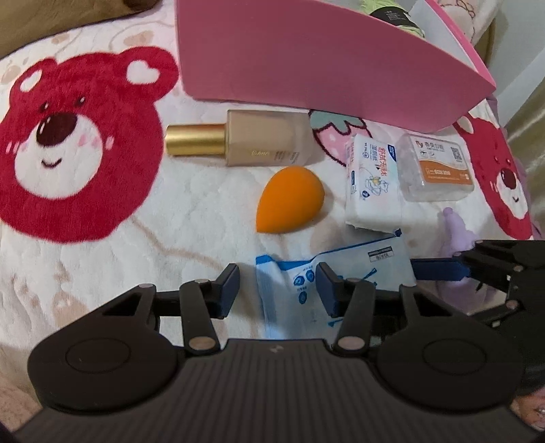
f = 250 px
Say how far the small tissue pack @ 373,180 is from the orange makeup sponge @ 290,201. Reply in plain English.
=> Taking depth into account, the small tissue pack @ 373,180 and the orange makeup sponge @ 290,201 are 7.6 cm apart.
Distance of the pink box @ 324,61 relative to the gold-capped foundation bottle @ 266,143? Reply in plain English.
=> The gold-capped foundation bottle @ 266,143 and the pink box @ 324,61 sit about 7.7 cm from each other.
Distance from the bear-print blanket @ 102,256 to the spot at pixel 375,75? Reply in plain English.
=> Between the spot at pixel 375,75 and the bear-print blanket @ 102,256, the distance is 24.6 cm.
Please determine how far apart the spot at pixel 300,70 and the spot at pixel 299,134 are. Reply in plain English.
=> As the crow flies, the spot at pixel 300,70 to the spot at pixel 299,134 is 5.1 cm.
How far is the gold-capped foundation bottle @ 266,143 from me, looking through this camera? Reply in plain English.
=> From the lens, the gold-capped foundation bottle @ 266,143 is about 17.7 cm away.
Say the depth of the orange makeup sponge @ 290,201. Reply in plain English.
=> The depth of the orange makeup sponge @ 290,201 is 16.0 cm.
